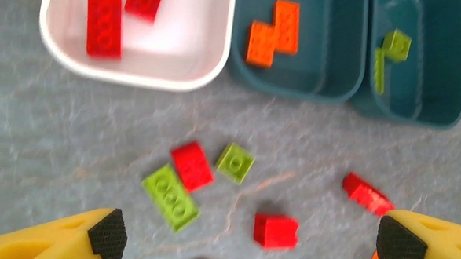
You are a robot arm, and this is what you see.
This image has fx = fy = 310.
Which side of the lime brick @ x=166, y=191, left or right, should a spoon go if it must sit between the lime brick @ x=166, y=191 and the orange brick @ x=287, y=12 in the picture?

Right.

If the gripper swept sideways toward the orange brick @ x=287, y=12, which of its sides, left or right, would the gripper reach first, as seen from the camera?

Left.

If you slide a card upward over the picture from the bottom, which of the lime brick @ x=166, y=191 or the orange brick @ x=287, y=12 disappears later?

The orange brick.

